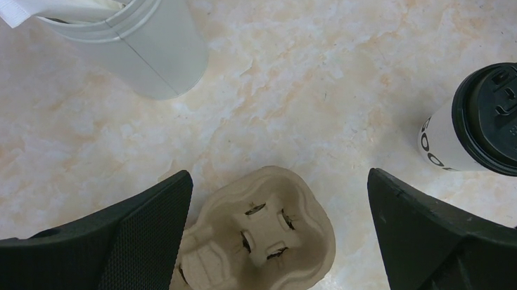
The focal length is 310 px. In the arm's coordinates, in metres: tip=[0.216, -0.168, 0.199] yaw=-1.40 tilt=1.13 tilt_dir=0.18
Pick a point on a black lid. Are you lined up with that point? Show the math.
Black lid: pixel (513, 98)
Where the gripper would land if it went straight down: (282, 195)
Offset right in the picture ≈ 0.175 m
Offset up in the picture ≈ 0.065 m
Picture right, in the arm's axes = (cos(yaw), sin(yaw)) = (cos(-1.40), sin(-1.40)) = (0.170, -0.985)
Picture up, in the arm's axes = (-sin(yaw), cos(yaw)) = (0.985, 0.170)
Move = offset right * picture right + offset up * picture up = 0.175 * (0.170, -0.985) + 0.065 * (0.985, 0.170) = (0.094, -0.161) m
Goal = tip + move = (0.216, -0.168) + (0.094, -0.161) = (0.310, -0.329) m
Distance to move = sqrt(0.094^2 + (-0.161)^2) = 0.186 m
Lined up (within 0.02 m)? 0.186 >= 0.02, so no
